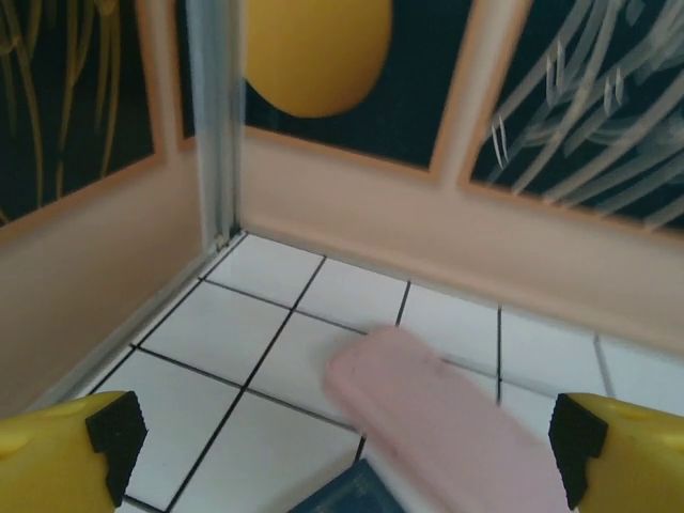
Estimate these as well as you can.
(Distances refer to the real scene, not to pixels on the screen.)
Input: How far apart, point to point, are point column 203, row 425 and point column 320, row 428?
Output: 8.4 centimetres
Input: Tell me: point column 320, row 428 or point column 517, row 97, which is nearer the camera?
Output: point column 320, row 428
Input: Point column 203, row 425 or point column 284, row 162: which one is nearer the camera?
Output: point column 203, row 425
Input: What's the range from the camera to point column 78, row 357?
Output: 32.9 centimetres
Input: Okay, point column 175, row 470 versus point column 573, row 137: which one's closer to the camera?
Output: point column 175, row 470
